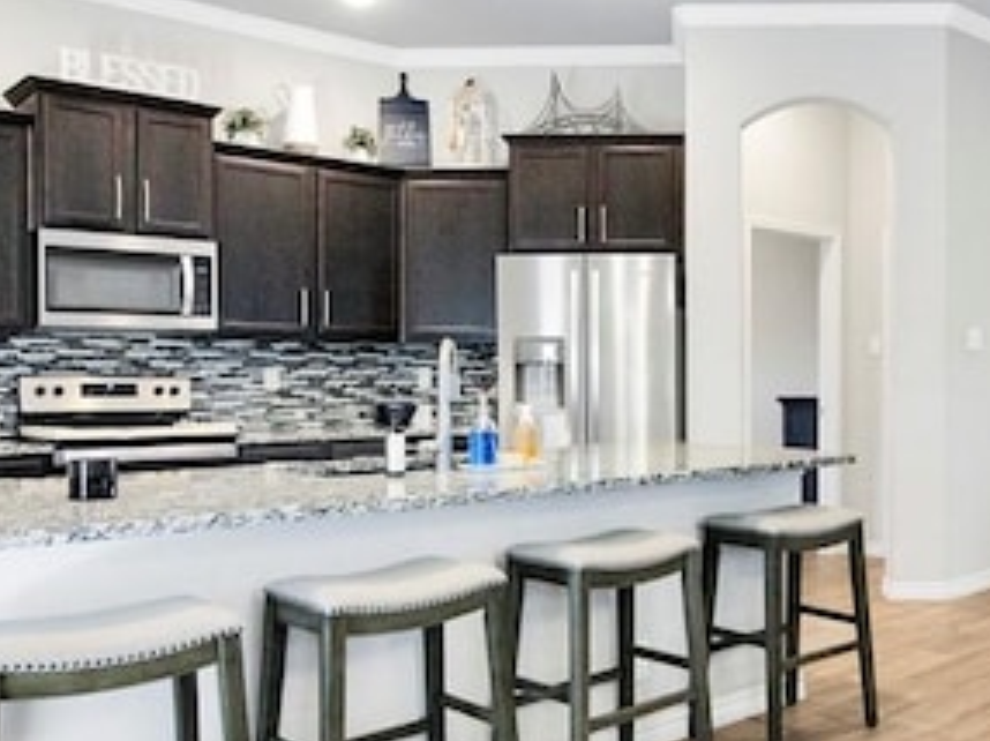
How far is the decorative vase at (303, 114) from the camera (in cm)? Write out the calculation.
Edges: (295, 84), (302, 152)
Physical size ~ 33.2 cm
Size in the image = sqrt((302 - 295)**2 + (152 - 84)**2) = 68 px
Focal length ~ 1150 px
Depth = focal length * physical size / size in the image = 1150 * 33.2 / 68 = 561.5 cm
